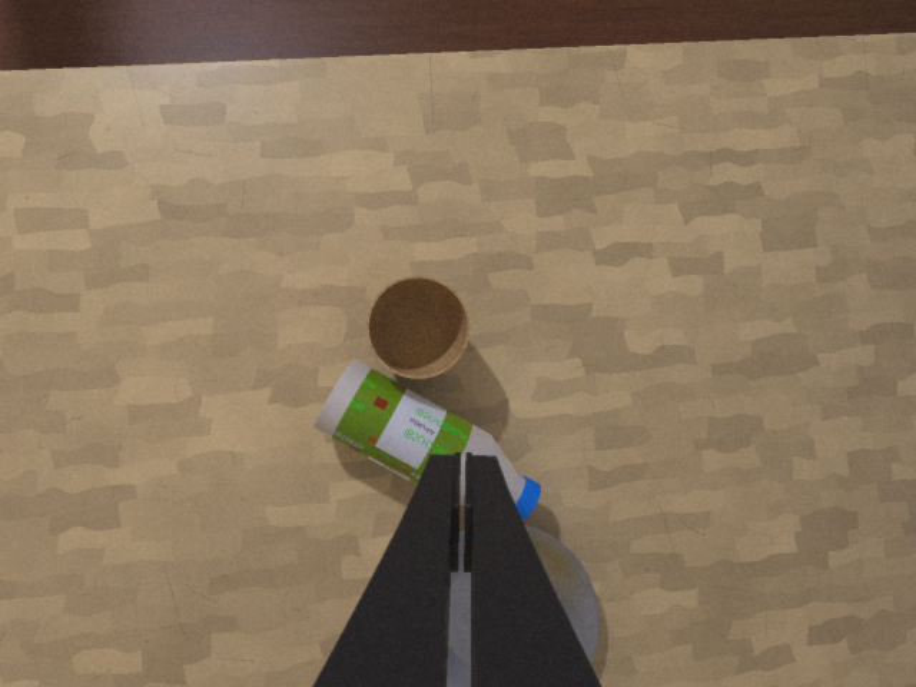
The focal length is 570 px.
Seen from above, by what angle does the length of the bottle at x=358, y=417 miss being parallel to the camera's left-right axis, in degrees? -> ~29 degrees
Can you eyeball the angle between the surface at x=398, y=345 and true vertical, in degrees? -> ~90 degrees
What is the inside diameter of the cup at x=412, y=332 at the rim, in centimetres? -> ~7.0 centimeters
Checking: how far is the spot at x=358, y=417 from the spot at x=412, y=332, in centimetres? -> ~9.1 centimeters
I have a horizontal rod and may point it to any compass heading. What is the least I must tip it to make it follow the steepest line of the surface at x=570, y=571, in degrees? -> ~31 degrees
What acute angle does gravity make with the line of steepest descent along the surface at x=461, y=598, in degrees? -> ~90 degrees
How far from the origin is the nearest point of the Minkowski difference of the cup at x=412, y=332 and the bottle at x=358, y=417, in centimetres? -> ~0.7 centimeters
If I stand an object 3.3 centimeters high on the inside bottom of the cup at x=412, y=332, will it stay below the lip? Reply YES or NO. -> YES
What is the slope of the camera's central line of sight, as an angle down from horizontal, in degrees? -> ~84 degrees
